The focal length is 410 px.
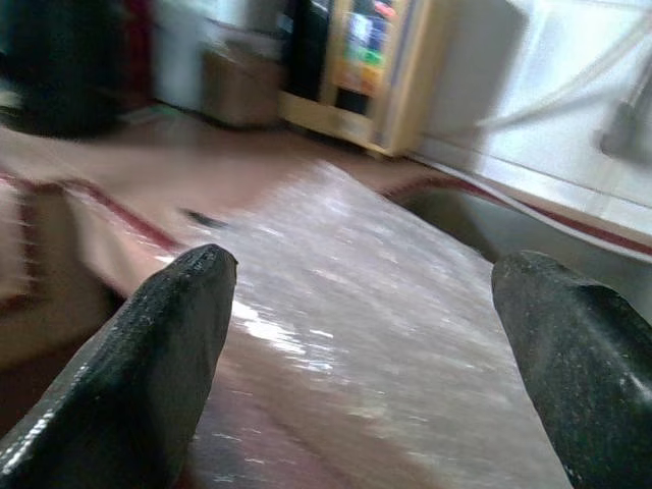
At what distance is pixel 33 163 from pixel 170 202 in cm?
15.2

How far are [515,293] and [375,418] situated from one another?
0.454 feet

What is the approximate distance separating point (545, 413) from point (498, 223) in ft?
1.915

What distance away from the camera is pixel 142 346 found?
0.060 meters

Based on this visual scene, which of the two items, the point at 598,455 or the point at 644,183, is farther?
the point at 644,183

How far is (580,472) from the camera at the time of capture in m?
0.068

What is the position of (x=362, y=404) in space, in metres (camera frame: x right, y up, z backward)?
(0.019, -0.088, -0.211)

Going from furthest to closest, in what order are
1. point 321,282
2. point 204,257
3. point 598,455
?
1. point 321,282
2. point 204,257
3. point 598,455

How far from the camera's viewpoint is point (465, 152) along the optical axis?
70.8 centimetres

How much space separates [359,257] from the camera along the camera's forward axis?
29.9 cm

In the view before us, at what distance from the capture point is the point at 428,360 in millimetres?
227

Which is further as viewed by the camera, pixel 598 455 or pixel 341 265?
pixel 341 265

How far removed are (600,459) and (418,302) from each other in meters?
0.205

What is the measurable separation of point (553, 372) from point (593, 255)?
22.71 inches

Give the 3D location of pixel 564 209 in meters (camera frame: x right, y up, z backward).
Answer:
(0.366, 0.040, -0.620)

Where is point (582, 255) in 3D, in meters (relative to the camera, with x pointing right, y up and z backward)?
(0.356, -0.027, -0.561)

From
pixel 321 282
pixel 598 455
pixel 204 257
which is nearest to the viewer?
pixel 598 455

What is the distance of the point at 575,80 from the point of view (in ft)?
1.951

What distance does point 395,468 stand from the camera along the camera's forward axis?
200mm

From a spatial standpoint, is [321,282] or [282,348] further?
[321,282]

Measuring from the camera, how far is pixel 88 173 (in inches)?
15.87

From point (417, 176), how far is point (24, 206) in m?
0.488

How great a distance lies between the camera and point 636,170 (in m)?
0.581
